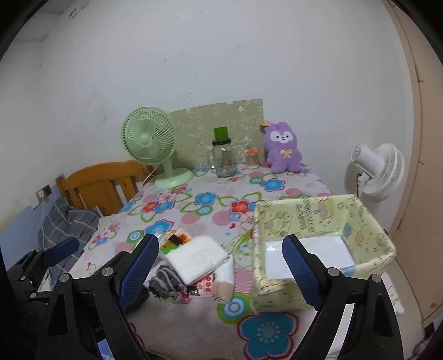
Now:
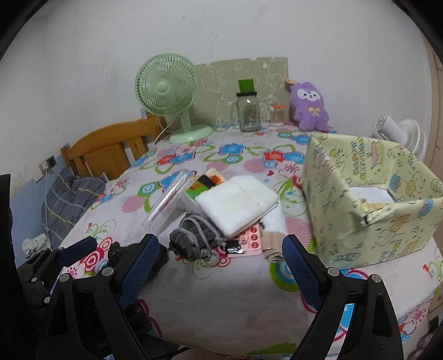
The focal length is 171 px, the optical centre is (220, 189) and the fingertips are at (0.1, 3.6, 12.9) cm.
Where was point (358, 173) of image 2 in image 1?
[306, 227]
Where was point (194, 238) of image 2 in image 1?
[164, 285]
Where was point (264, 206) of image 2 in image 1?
[214, 263]
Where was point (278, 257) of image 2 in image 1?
[222, 300]
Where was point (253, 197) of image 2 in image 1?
[206, 256]
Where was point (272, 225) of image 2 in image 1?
[221, 277]
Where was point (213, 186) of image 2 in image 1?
[180, 244]
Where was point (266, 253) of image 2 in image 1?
[214, 296]
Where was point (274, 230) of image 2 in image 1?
[222, 280]
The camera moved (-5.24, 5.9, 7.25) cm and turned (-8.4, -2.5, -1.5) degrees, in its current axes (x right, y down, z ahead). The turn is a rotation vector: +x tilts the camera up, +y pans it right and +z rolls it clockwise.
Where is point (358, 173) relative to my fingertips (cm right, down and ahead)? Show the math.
In image 1: (306, 227)
Lens distortion: too large to triangulate
Depth ≈ 20.4 cm
Right of the camera ≈ 22.1 cm
Down from the camera ≈ -2.6 cm
Offset = (right, down, depth) − fingertips = (22.1, -2.6, 20.4) − (0.1, 3.6, 12.9) = (22.0, -6.2, 7.5) cm
Between the fingers? no
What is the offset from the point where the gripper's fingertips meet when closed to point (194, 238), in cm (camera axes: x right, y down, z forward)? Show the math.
In image 1: (164, 285)
Lens distortion: too large to triangulate
Depth ≈ 17.6 cm
Right of the camera ≈ -2.8 cm
Down from the camera ≈ 5.2 cm
Offset = (right, down, depth) − fingertips = (-2.8, 5.2, 17.6) − (0.1, 3.6, 12.9) = (-2.9, 1.6, 4.7) cm
Between the fingers? no
